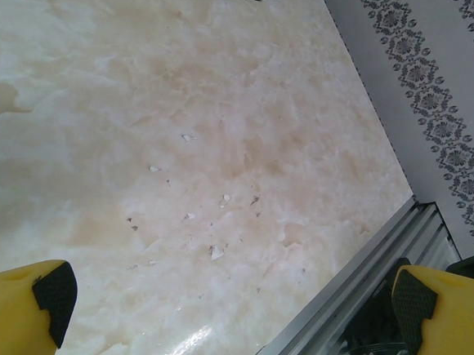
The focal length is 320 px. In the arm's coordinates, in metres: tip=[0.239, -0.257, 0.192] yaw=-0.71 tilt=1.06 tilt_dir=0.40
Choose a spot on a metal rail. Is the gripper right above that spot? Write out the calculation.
Metal rail: at (360, 289)
Spot straight below the gripper: (72, 297)
Error right in the picture ≈ 0.351 m
Error up in the picture ≈ 0.020 m
Picture right, in the arm's axes = (cos(yaw), sin(yaw)) = (cos(-0.71), sin(-0.71)) = (0.758, -0.652)
Picture up, in the arm's axes = (-sin(yaw), cos(yaw)) = (0.652, 0.758)
Move = error right · picture right + error up · picture up = 0.351 · (0.758, -0.652) + 0.020 · (0.652, 0.758) = (0.279, -0.214) m
Target = tip + move = (0.239, -0.257) + (0.279, -0.214) = (0.518, -0.471) m
Distance to move = √(0.279² + (-0.214)²) = 0.352 m
Lined up (within 0.02 m)? 0.352 ≥ 0.02, so no
